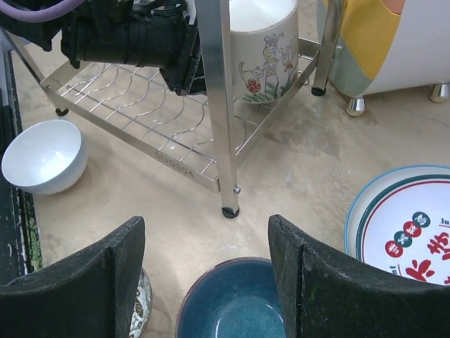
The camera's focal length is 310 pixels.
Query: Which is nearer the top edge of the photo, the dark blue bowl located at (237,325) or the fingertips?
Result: The fingertips.
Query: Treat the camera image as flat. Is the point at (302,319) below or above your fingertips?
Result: Below.
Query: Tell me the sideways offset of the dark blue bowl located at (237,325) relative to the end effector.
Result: Right by 34 millimeters.
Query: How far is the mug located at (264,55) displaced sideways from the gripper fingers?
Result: Right by 71 millimeters.
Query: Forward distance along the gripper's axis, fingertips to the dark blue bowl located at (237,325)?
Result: 10 millimeters.
